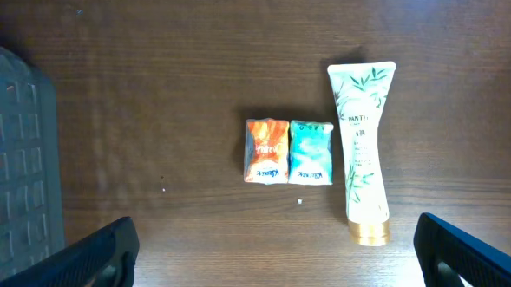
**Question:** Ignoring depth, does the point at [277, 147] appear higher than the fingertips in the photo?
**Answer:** yes

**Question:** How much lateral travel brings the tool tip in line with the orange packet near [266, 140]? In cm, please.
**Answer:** 1.3 cm to the left

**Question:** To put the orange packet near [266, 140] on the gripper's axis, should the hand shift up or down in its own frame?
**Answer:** down

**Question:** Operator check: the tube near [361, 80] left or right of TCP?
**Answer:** right

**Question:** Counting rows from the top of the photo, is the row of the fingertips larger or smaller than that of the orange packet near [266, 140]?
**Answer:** larger

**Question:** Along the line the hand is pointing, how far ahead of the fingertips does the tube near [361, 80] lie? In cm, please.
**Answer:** 24.6 cm

